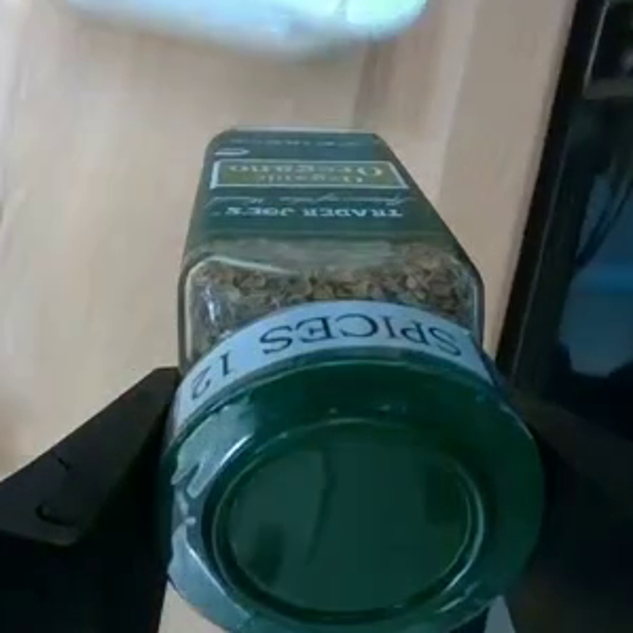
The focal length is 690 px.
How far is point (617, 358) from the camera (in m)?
0.34
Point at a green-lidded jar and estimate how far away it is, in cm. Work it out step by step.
Location: (352, 475)
Edges: (178, 391), (502, 391)
Apparent size = 502 - 178 = 324 px
Real size: about 3.6 cm
Distance from the camera = focal length * real size / apparent size = 690 * 3.6 / 324 = 7.7 cm
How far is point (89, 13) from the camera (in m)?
0.27
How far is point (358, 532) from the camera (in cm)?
7.7
